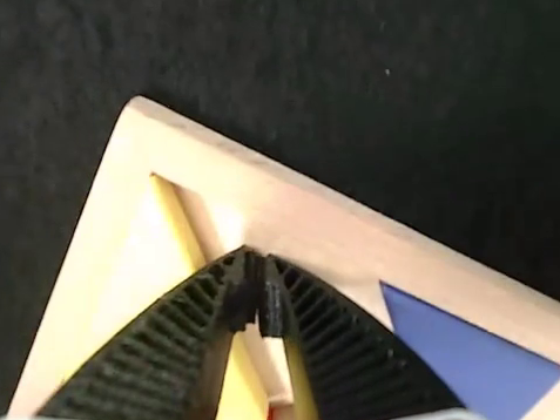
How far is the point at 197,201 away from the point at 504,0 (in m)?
0.075

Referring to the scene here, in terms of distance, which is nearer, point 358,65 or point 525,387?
point 358,65

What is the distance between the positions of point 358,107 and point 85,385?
2.79 inches

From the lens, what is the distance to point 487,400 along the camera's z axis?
136mm

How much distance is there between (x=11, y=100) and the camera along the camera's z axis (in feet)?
0.368

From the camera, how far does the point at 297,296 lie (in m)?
0.116

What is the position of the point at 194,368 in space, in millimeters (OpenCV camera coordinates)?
(-15, 27, 93)

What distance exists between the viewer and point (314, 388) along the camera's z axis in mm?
90

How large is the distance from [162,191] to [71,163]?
0.021m

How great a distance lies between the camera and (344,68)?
0.338 feet

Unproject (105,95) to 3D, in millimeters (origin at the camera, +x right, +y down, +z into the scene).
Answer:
(-36, -23, 110)

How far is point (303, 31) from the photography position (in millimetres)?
100

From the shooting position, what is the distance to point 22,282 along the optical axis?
13.4 centimetres

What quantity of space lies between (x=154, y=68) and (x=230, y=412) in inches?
3.50

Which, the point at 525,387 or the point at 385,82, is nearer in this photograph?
the point at 385,82

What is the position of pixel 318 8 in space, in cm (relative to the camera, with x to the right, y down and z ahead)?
(0.7, -3.8, 9.8)

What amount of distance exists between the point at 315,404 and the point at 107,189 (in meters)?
0.065

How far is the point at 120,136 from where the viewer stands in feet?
0.367

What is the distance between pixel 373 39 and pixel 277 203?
4.0cm

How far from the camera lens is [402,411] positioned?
84mm
